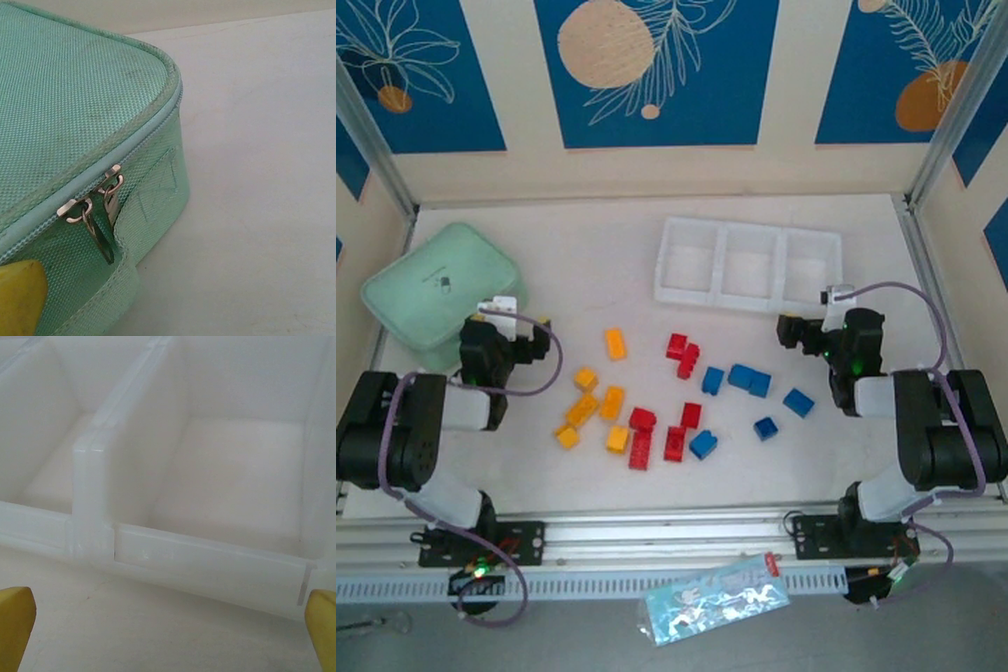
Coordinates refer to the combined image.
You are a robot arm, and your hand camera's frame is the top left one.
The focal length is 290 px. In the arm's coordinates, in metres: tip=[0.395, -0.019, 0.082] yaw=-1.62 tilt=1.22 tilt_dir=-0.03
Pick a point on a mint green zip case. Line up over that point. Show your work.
Mint green zip case: pixel (36, 106)
Where the gripper would land: (200, 334)
Gap right in the picture ~ -0.064 m
Gap up in the picture ~ 0.067 m
Picture right, in the arm's axes = (cos(yaw), sin(yaw)) = (cos(-1.62), sin(-1.62)) = (-0.049, -0.999)
Picture up, in the arm's axes = (-sin(yaw), cos(yaw)) = (0.999, -0.049)
Move = gap right * picture right + gap up * picture up = -0.064 * (-0.049, -0.999) + 0.067 * (0.999, -0.049) = (0.070, 0.061) m
Goal = tip + move = (0.395, -0.019) + (0.070, 0.061) = (0.465, 0.042) m
Length of the move = sqrt(0.070**2 + 0.061**2) = 0.093 m
Lined up already (within 0.02 m)? 0.093 >= 0.02, so no
